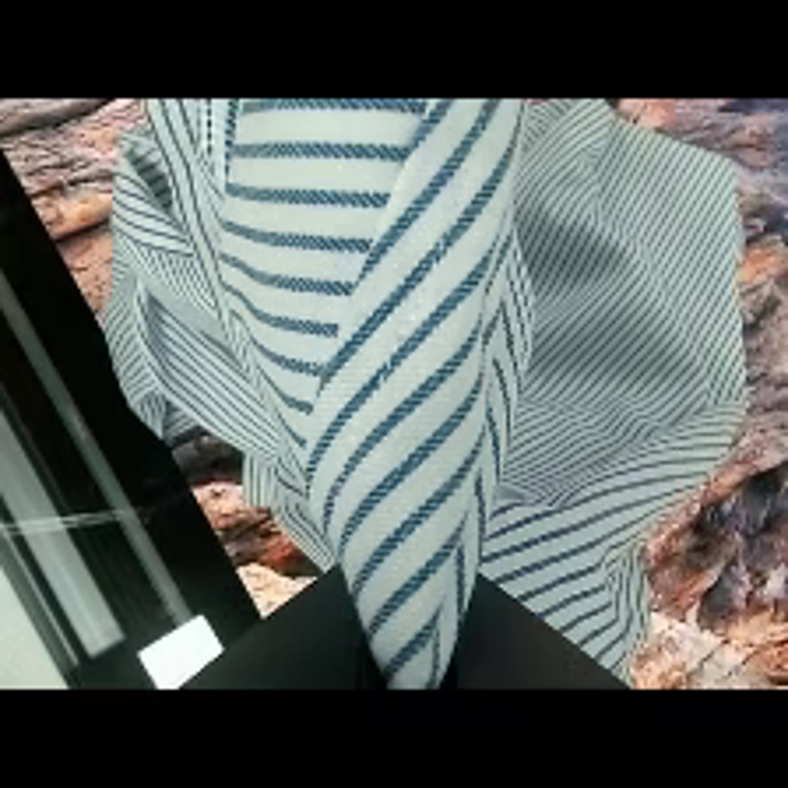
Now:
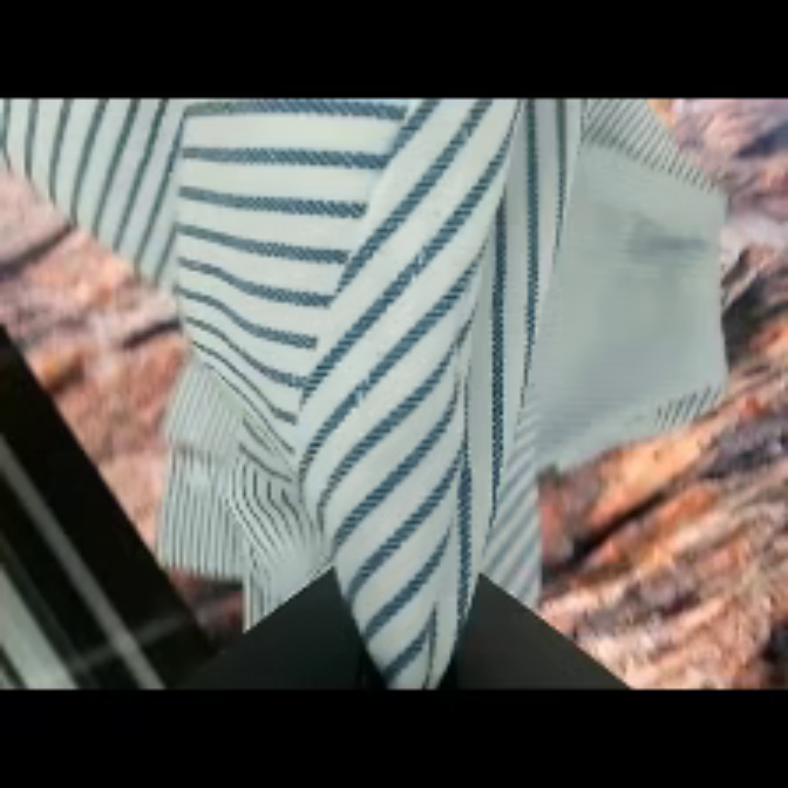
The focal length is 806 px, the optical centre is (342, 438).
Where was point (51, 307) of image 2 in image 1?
[74, 160]
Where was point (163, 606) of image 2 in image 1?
[151, 461]
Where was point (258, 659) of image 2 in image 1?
on the gripper
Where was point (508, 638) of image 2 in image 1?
on the gripper
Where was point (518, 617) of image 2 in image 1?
on the gripper
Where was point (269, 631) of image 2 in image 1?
on the gripper
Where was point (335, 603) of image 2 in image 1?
on the gripper
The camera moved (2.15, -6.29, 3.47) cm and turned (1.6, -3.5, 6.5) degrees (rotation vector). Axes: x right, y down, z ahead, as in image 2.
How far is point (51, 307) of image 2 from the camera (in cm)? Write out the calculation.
Match in image 1: (74, 160)
Lens distortion: small
With the camera's turn undone = (74, 160) rotated by (-1.6, 3.5, -6.5) degrees = (102, 218)
Parallax in y = 218 - 307 = -89 px
Pixels from centre = 218 - 438 = -220 px
Depth = (focal length × move down - pixels from centre × move ahead) / parallax = (806 × (-6.29) - (-220) × 3.47) / (-89) = (-5069.74 - (-763.4)) / (-89) = -4306.34 / (-89) = 48.4 cm
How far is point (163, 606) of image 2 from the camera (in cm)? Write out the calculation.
Match in image 1: (151, 461)
Lens distortion: small
With the camera's turn undone = (151, 461) rotated by (-1.6, 3.5, -6.5) degrees = (207, 502)
Parallax in y = 502 - 606 = -104 px
Pixels from centre = 502 - 438 = 64 px
Depth = (focal length × move down - pixels from centre × move ahead) / parallax = (806 × (-6.29) - 64 × 3.47) / (-104) = (-5069.74 - 222.08) / (-104) = -5291.82 / (-104) = 50.9 cm
